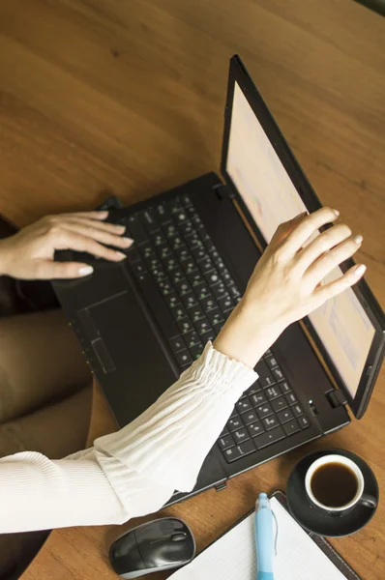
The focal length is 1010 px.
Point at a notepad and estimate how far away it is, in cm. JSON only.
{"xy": [245, 556], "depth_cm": 124.0}
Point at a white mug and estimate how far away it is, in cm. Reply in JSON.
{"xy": [359, 480], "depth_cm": 122.1}
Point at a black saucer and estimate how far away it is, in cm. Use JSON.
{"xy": [318, 516], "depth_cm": 122.8}
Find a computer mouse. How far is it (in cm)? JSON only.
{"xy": [153, 548], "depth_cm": 122.2}
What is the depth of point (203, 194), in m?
1.432
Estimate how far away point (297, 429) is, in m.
1.275
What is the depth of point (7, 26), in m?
1.566
